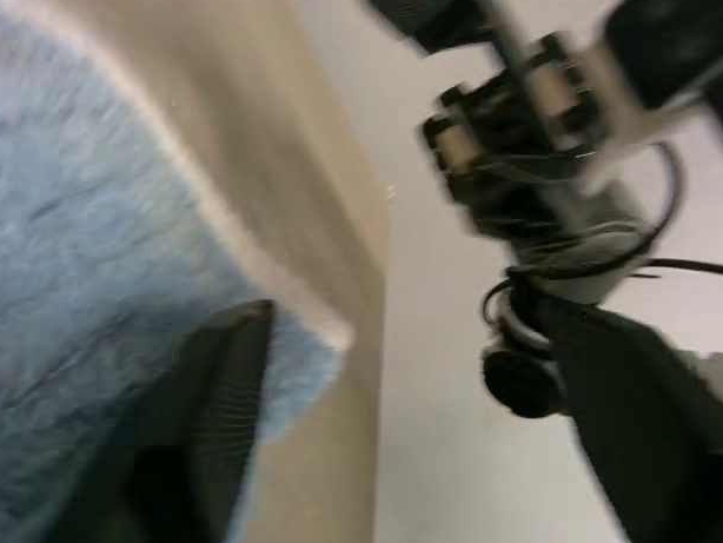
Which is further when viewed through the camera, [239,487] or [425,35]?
[425,35]

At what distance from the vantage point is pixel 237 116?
254 millimetres

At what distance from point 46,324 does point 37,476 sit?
2.4cm

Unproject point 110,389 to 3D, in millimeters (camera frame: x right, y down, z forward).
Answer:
(-44, 21, 80)

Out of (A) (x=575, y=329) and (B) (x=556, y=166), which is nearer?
(A) (x=575, y=329)

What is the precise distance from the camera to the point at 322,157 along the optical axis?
0.38m

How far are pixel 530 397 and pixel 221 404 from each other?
333mm

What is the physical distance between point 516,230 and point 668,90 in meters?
0.06

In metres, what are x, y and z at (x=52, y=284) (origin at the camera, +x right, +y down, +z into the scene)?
(-0.054, 0.002, 0.081)

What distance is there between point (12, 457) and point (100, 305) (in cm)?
3.0

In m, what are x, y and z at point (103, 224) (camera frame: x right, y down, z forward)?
(-0.054, -0.010, 0.095)

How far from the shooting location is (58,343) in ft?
0.26

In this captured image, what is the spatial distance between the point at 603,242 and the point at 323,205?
18.3cm

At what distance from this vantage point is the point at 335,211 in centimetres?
35.9

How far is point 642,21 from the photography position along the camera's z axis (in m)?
0.15

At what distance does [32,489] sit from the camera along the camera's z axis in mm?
66

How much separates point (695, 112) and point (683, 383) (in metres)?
0.13

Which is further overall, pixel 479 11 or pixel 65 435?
pixel 479 11

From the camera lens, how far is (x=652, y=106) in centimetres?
15.1

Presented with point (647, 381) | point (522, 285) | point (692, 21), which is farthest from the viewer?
point (522, 285)

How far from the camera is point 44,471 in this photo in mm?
68

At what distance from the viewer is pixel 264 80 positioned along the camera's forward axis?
12.60 inches

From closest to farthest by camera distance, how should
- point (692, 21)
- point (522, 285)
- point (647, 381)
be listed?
point (647, 381), point (692, 21), point (522, 285)
